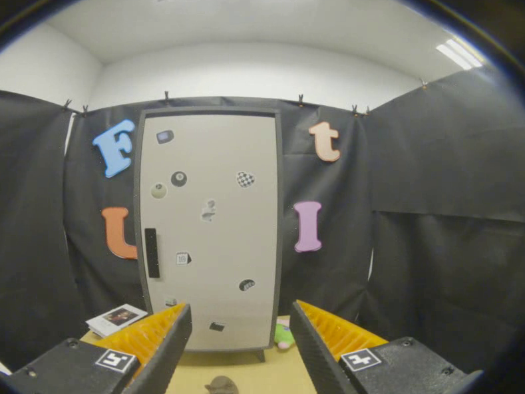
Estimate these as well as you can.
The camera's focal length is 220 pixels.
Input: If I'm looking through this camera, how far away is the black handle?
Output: 54.7 cm
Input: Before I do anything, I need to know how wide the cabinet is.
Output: 38.7 cm
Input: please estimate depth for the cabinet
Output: 55.5 cm
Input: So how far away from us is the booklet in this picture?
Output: 76.0 cm
